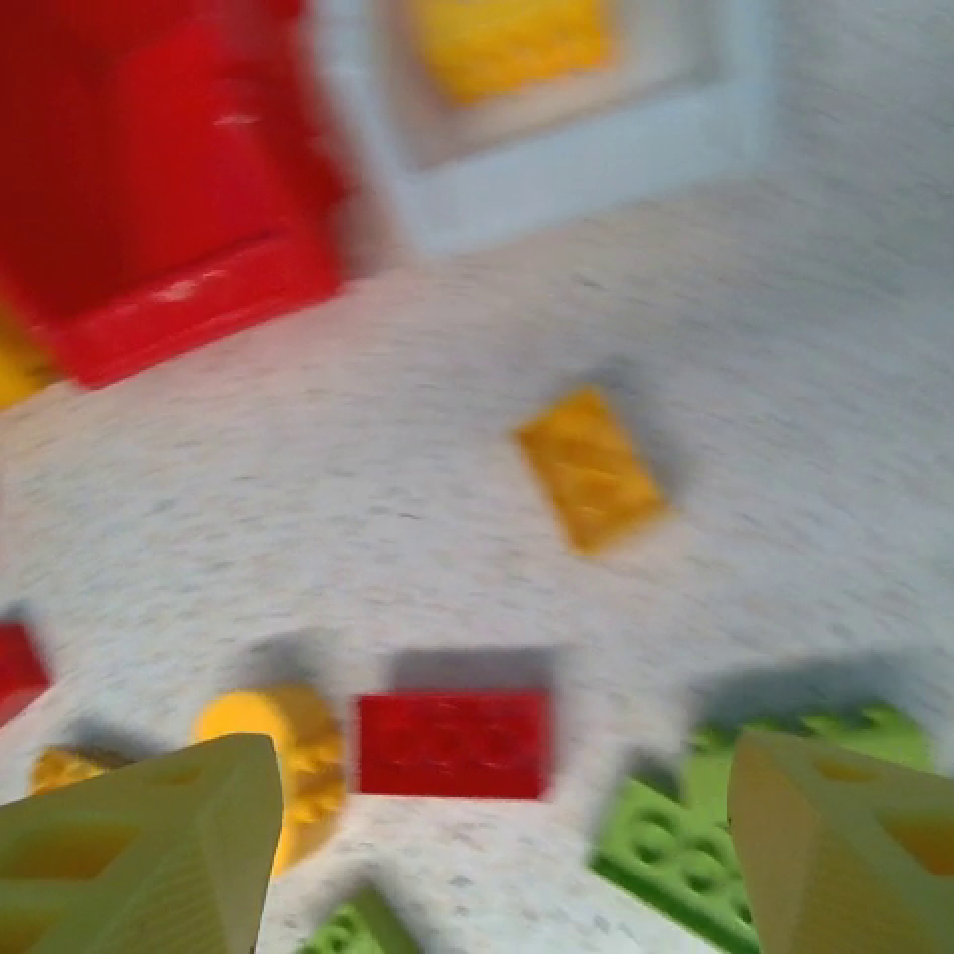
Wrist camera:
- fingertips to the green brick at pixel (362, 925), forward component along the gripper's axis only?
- 9.2 cm.
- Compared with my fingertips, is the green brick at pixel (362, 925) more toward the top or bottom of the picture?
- Bottom.
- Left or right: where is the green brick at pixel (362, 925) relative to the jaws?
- Left.
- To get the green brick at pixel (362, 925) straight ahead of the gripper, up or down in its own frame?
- Down.
